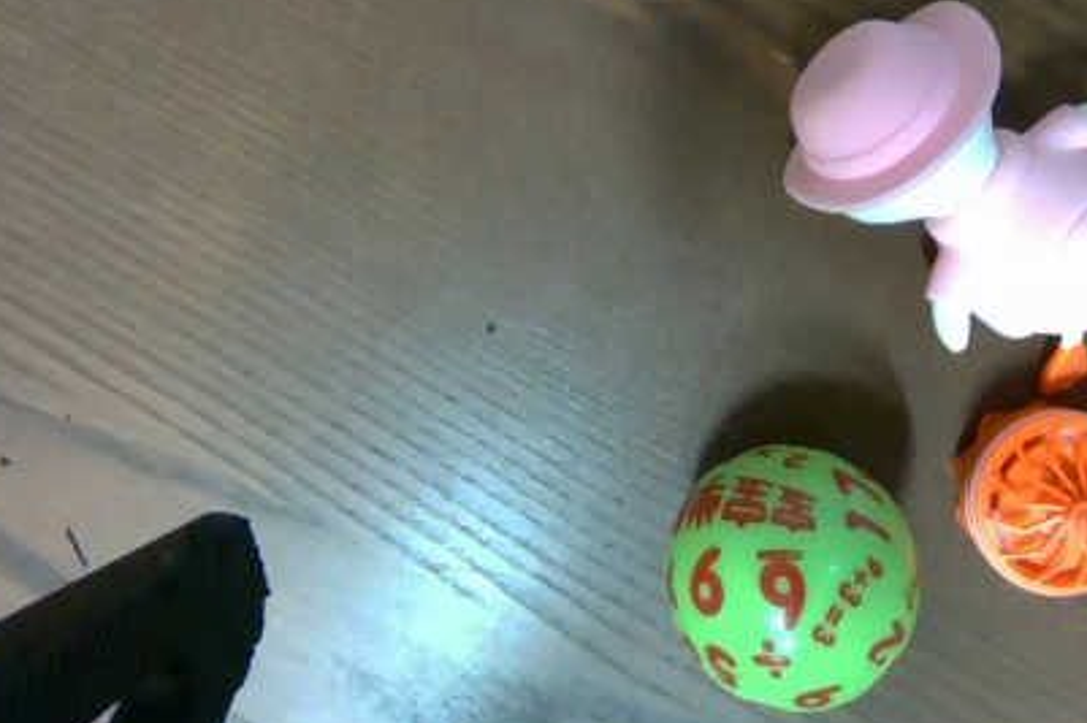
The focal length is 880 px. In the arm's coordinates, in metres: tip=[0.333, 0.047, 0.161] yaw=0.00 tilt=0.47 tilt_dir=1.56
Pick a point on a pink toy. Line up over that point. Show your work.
Pink toy: at (1055, 247)
Where the gripper would land: (650, 372)
Error right in the picture ≈ 0.102 m
Error up in the picture ≈ 0.038 m
Picture right, in the arm's axes = (cos(yaw), sin(yaw)) = (cos(0.00), sin(0.00)) = (1.000, 0.000)
Picture up, in the arm's axes = (-sin(yaw), cos(yaw)) = (0.000, 1.000)
Move = error right · picture right + error up · picture up = 0.102 · (1.000, 0.000) + 0.038 · (0.000, 1.000) = (0.102, 0.038) m
Target = tip + move = (0.333, 0.047) + (0.102, 0.038) = (0.435, 0.085) m
Distance to move = √(0.102² + 0.038²) = 0.109 m
Lined up before moving (within 0.02 m)? 0.109 ≥ 0.02, so no
